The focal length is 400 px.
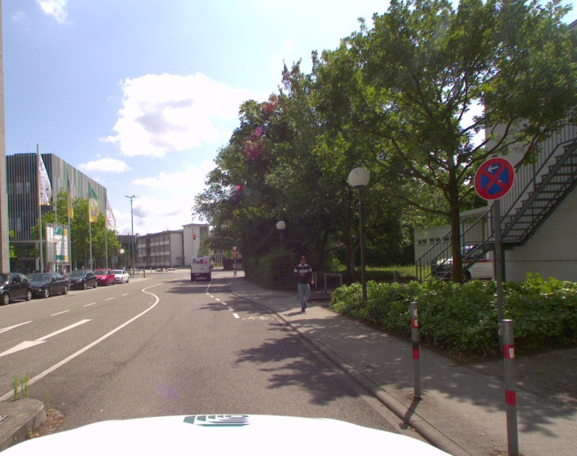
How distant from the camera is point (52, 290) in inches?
808

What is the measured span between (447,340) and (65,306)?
14473 millimetres

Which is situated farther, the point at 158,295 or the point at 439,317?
the point at 158,295

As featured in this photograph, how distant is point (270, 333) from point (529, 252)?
414 inches

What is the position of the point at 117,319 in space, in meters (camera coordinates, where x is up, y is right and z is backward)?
(-2.63, -5.07, -10.93)

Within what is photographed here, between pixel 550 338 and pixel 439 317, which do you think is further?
pixel 439 317

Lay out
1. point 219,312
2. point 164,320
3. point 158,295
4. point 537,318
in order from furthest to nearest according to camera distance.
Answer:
point 158,295, point 219,312, point 164,320, point 537,318

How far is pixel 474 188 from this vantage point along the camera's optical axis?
21.9 ft

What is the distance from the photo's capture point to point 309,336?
8.12 meters

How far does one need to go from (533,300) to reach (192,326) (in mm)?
6839

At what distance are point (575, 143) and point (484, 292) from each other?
22.5 feet

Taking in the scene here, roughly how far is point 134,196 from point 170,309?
61845 millimetres

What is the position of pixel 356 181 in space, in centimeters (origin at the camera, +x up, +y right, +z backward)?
(120, 166, -1145)

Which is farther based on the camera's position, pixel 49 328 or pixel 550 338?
pixel 49 328

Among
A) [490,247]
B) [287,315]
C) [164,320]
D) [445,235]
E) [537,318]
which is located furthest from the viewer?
[445,235]

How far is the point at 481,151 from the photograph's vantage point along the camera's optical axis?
10989mm

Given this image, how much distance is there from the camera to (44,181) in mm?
24815

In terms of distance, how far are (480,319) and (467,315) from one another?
0.25m

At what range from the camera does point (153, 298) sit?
1846cm

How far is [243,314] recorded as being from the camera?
12104mm

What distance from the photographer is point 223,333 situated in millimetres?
8704

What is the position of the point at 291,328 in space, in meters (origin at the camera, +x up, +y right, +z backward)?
(-2.35, -0.01, -9.54)

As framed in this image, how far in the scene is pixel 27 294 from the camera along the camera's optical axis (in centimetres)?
1785
